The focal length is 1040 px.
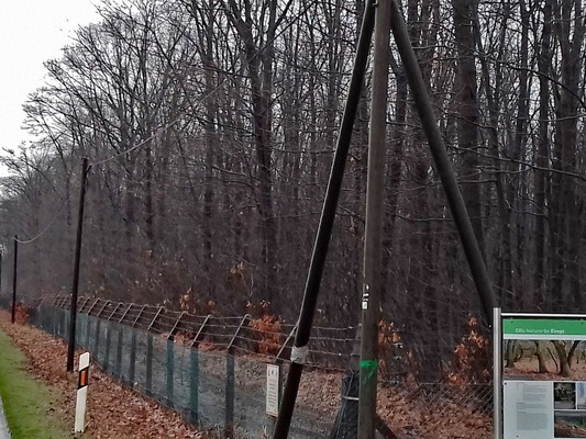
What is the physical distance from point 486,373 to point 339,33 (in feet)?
36.2

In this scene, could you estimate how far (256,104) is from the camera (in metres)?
27.9

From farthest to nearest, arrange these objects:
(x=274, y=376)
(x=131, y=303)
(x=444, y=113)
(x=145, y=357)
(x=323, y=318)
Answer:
(x=131, y=303)
(x=323, y=318)
(x=145, y=357)
(x=444, y=113)
(x=274, y=376)

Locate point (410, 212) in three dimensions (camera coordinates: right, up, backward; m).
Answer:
(2.61, 0.16, -23.03)

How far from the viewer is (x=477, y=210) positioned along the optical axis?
19.9 meters

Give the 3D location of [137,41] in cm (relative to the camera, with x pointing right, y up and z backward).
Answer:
(-710, 821, -4814)

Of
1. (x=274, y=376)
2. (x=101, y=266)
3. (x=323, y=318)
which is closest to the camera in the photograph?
(x=274, y=376)

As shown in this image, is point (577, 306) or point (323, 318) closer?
point (577, 306)

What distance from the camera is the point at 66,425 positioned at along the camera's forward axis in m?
17.2

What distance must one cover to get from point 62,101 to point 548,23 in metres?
45.3

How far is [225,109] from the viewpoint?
28698mm

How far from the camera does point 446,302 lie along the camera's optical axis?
72.1 ft

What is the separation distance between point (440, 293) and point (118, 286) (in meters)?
28.0

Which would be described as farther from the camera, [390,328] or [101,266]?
[101,266]

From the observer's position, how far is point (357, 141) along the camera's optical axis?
22.6m

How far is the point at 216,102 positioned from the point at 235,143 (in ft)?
4.11

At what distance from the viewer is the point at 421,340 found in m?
21.4

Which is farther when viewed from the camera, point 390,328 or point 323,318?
point 323,318

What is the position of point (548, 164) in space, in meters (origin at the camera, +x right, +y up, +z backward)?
(5.50, 1.20, -22.26)

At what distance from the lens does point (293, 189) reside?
93.2ft

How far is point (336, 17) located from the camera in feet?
87.8

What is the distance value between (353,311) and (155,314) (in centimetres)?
893

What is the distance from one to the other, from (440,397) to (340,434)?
3929 millimetres
